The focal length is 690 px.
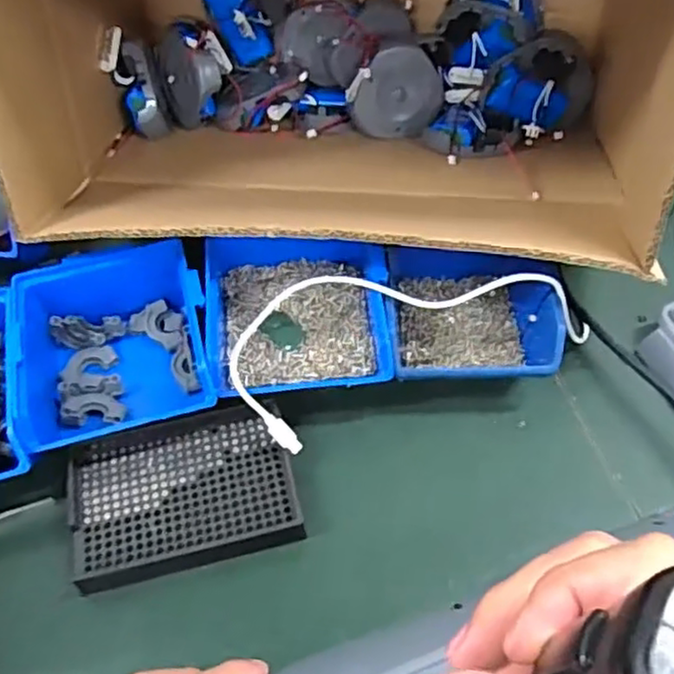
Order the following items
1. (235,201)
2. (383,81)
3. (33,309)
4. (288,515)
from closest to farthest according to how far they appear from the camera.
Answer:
1. (288,515)
2. (33,309)
3. (235,201)
4. (383,81)

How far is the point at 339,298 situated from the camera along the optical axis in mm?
499

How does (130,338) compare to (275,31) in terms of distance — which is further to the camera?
(275,31)

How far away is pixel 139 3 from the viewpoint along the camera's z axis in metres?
0.602

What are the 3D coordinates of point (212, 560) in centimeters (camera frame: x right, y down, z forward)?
(-7.4, 13.4, 41.0)

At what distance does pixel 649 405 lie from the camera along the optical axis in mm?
463

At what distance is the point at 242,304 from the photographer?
49.6cm

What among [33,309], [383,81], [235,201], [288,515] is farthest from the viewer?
[383,81]

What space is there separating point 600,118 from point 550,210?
0.156 meters

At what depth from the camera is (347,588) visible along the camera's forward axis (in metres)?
0.400

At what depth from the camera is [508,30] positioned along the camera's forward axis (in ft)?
1.779

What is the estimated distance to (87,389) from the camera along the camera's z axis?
0.467 m

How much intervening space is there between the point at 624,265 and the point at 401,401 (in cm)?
16.6

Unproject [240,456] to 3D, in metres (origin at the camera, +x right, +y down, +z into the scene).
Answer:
(-0.062, 0.077, 0.438)

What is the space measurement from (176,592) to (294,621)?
72 mm

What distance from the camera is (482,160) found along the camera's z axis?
55.2 centimetres

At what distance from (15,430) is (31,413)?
22 mm

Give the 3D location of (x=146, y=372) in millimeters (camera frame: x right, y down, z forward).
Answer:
(-134, 25, 485)

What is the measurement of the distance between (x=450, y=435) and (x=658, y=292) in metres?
0.203

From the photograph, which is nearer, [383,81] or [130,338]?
[130,338]

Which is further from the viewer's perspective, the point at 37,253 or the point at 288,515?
the point at 37,253

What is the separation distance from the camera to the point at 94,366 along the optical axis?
1.624ft

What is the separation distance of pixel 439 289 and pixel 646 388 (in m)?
0.162
